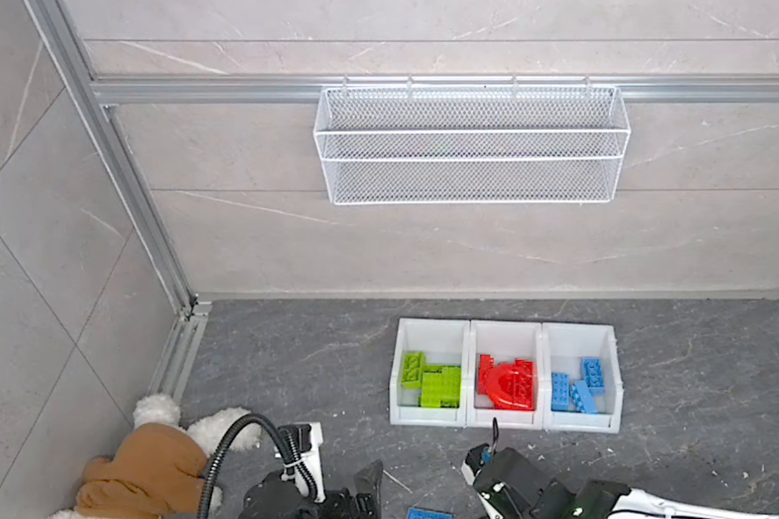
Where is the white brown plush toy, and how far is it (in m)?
(147, 482), 0.887 m
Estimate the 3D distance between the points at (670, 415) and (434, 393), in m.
0.395
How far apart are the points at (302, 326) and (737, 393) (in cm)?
78.2
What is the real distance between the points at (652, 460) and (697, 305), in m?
0.376
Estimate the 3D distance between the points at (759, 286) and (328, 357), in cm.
85.3
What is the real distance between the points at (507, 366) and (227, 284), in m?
0.588
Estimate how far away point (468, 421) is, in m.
1.014
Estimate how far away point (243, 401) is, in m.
1.080
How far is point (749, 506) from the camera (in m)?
0.962
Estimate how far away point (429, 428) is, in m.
1.043
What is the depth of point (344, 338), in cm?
117.3
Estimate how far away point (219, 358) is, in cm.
114.4
